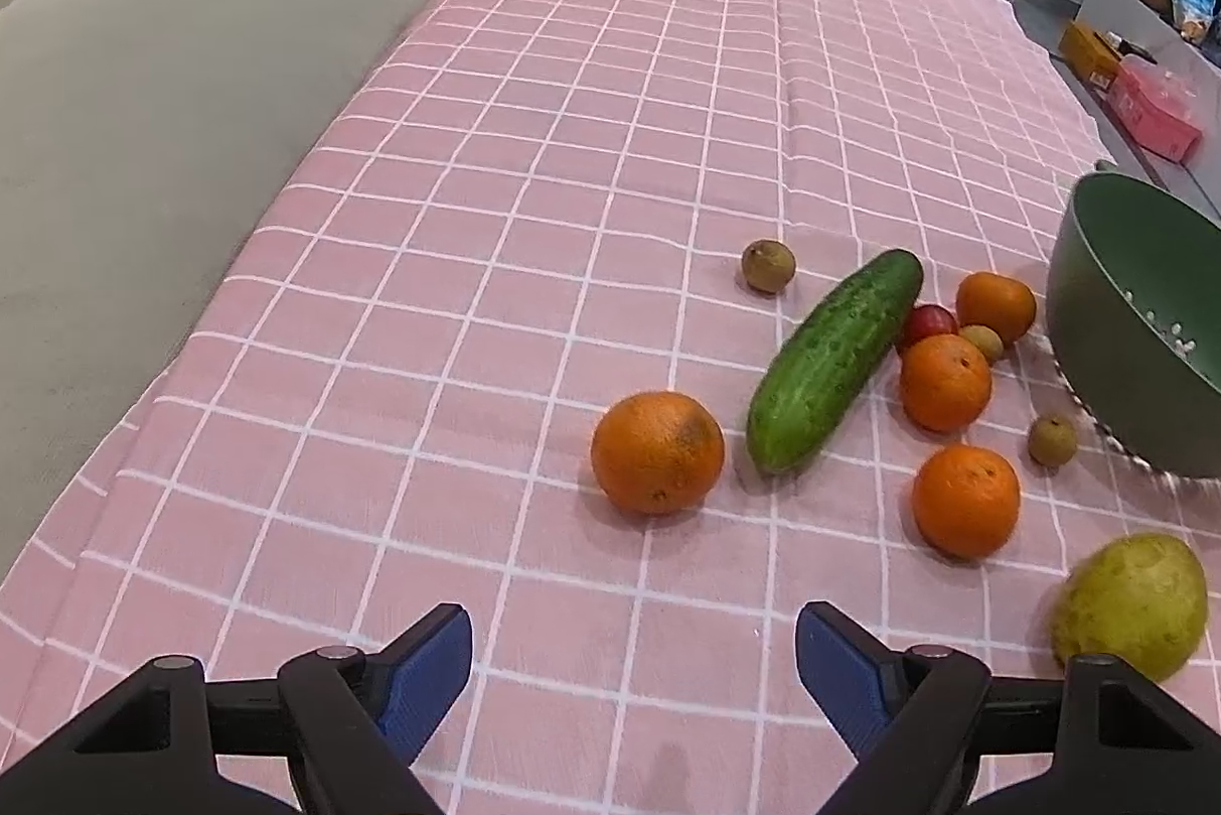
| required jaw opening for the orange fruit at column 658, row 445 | 0.050 m |
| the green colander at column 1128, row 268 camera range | 0.397 m |
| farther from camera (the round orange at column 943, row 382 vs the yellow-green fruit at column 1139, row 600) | the round orange |
